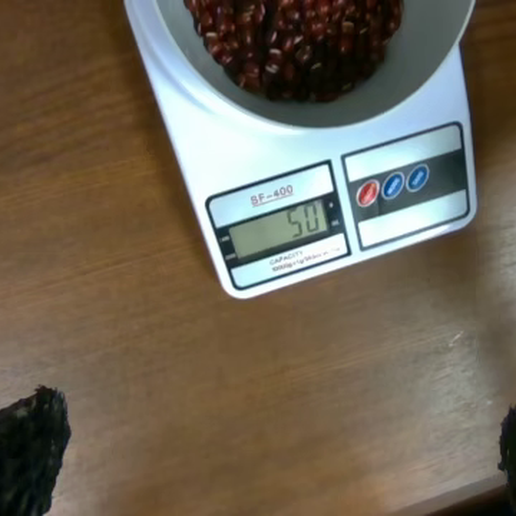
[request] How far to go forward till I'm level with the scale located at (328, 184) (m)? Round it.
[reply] 0.17 m
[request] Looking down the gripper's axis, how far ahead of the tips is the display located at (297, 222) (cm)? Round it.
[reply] 16 cm
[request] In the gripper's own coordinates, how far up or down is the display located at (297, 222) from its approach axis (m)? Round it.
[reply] down: 0.02 m
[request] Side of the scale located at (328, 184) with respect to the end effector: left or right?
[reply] right
